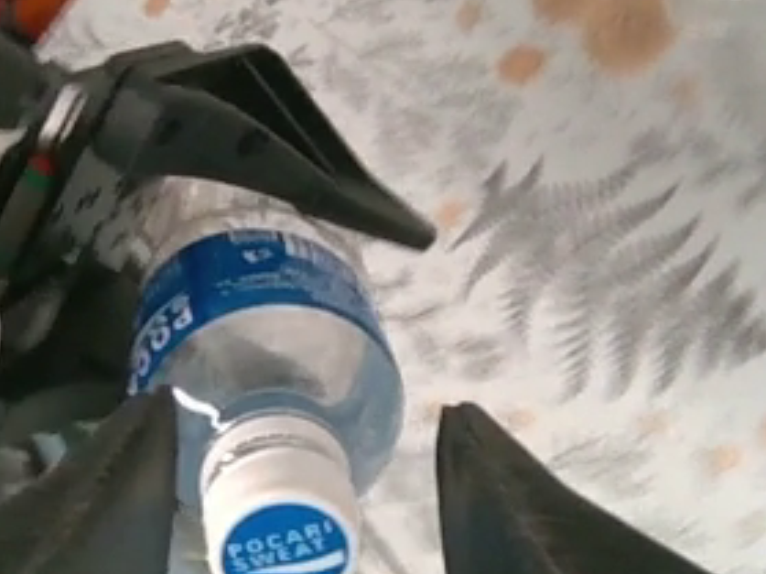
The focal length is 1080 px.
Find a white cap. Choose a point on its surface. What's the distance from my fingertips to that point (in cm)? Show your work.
Where the fingertips would meet: at (305, 420), depth ~ 14.9 cm
White cap: at (278, 490), depth ~ 20.3 cm
Forward = object depth - fingertip depth = 20.3 - 14.9 = 5.4 cm
Right of the fingertips ~ -0.6 cm
Down from the fingertips ~ 2.0 cm
Total distance = sqrt(forward**2 + right**2 + down**2) = sqrt(5.4**2 + (-0.6)**2 + 2.0**2) = 5.8 cm
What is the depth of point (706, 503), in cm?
42.1
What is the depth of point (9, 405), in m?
0.270
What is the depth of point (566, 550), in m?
0.091
